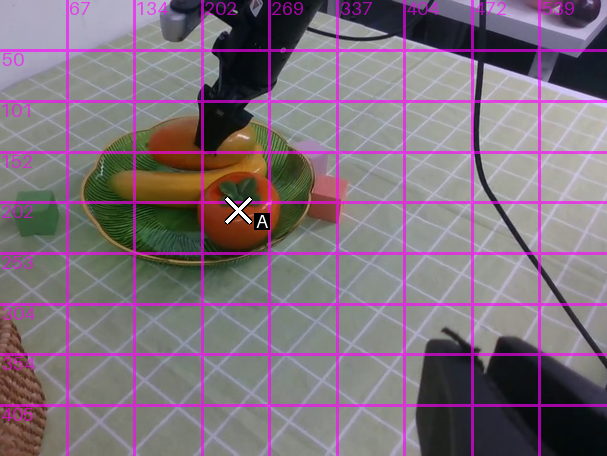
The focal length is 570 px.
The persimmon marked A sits fifty-nine centimetres from the camera.
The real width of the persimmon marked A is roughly nine centimetres.
